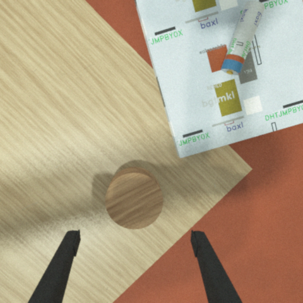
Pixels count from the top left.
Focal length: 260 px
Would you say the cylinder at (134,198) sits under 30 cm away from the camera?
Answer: Yes
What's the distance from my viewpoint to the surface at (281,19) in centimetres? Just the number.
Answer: 20.9
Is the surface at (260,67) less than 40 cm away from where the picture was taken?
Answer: Yes
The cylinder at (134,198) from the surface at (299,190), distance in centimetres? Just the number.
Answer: 14.8
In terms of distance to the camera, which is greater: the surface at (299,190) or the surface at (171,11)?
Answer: surface at (299,190)
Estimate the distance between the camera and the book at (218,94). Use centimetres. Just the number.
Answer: 21.3
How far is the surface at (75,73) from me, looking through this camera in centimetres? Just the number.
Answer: 21.9
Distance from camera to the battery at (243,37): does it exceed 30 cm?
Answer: No
